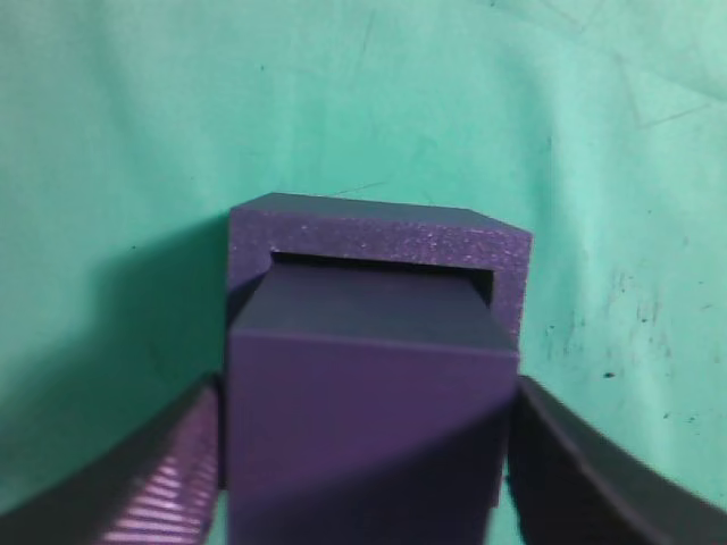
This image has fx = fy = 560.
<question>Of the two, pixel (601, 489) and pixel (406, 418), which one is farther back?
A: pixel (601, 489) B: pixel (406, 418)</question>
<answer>B: pixel (406, 418)</answer>
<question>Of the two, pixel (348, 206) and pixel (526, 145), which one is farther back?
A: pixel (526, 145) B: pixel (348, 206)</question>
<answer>A: pixel (526, 145)</answer>
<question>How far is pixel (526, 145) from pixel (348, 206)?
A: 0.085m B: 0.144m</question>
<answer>A: 0.085m</answer>
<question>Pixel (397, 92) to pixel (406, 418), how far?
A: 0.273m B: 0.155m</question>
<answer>B: 0.155m</answer>
